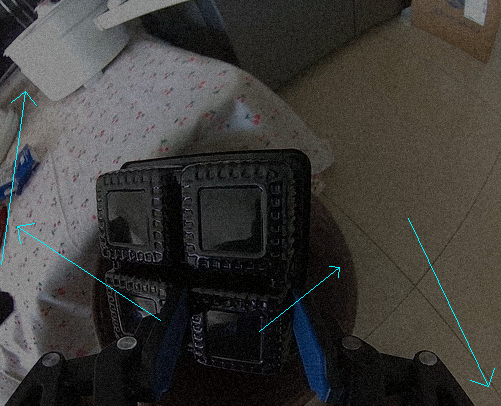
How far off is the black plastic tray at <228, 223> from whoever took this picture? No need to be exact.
Approximately 9 cm.
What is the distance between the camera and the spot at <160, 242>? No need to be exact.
Approximately 10 cm.
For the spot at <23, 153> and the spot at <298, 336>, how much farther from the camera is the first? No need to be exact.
Approximately 23 cm.
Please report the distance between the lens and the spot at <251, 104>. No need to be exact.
Approximately 28 cm.
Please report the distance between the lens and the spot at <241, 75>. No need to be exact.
Approximately 27 cm.
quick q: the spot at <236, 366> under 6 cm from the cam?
No.
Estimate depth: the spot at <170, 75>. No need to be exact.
Approximately 31 cm.
